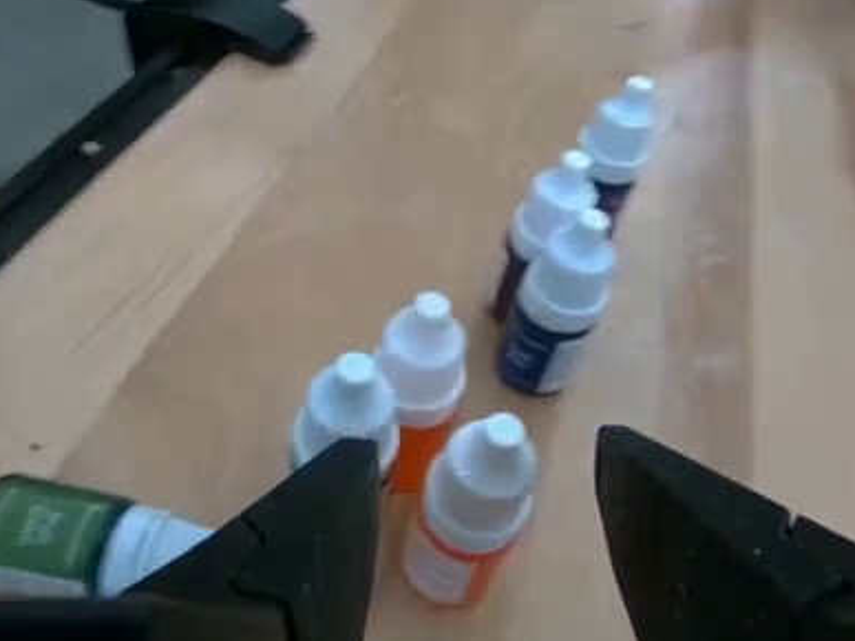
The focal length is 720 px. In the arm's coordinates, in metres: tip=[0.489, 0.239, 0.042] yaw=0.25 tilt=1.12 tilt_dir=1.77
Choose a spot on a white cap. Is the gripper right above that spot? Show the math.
White cap: pixel (420, 359)
Going straight down, the gripper lands at: (489, 452)
Offset right in the picture ≈ -0.011 m
Offset up in the picture ≈ 0.015 m
Picture right, in the arm's axes = (cos(yaw), sin(yaw)) = (cos(0.25), sin(0.25)) = (0.969, 0.247)
Picture up, in the arm's axes = (-sin(yaw), cos(yaw)) = (-0.247, 0.969)
Move = offset right × picture right + offset up × picture up = -0.011 × (0.969, 0.247) + 0.015 × (-0.247, 0.969) = (-0.014, 0.012) m
Target = tip + move = (0.489, 0.239) + (-0.014, 0.012) = (0.475, 0.251) m
Distance to move = √((-0.014)² + 0.012²) = 0.018 m
Lined up (within 0.02 m)? 0.018 < 0.02, so yes
